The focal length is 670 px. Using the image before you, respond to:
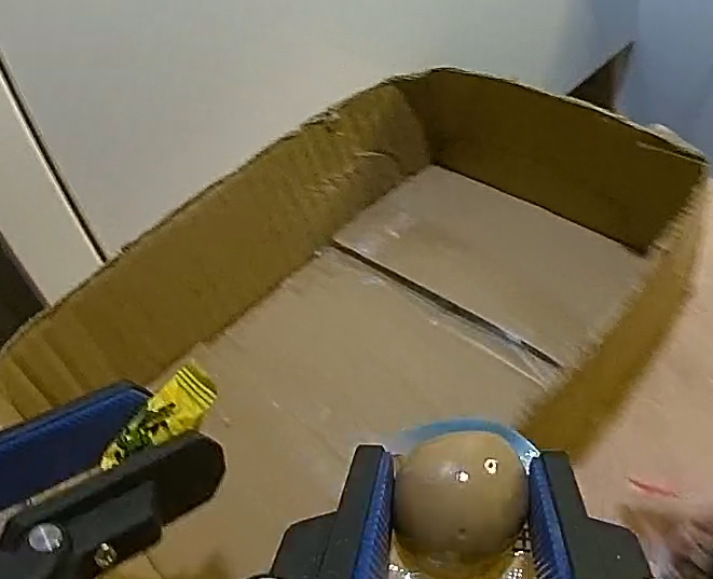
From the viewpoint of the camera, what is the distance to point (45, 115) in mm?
289

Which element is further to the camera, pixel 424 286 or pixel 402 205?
pixel 402 205

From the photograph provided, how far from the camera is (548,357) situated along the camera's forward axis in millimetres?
250

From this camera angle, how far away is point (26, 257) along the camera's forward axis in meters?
0.303

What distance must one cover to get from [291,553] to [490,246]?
229 millimetres

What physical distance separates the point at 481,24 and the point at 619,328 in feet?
1.237

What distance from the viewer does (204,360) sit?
0.290 m

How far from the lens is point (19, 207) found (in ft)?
0.957

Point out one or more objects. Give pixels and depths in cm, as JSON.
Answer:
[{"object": "open cardboard box", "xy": [666, 257], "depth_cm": 19.8}, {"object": "packaged brown egg", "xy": [457, 499], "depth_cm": 10.8}]

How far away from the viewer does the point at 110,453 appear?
0.158 meters

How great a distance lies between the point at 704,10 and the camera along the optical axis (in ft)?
1.951

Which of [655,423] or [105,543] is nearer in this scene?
[105,543]

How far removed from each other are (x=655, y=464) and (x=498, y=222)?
14.1cm

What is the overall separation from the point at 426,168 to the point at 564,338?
13.6 cm

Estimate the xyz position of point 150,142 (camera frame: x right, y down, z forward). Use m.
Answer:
(-0.111, -0.077, 0.338)

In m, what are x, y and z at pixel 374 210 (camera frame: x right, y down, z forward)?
(0.009, -0.039, 0.332)

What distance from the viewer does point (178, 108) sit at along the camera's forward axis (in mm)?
342
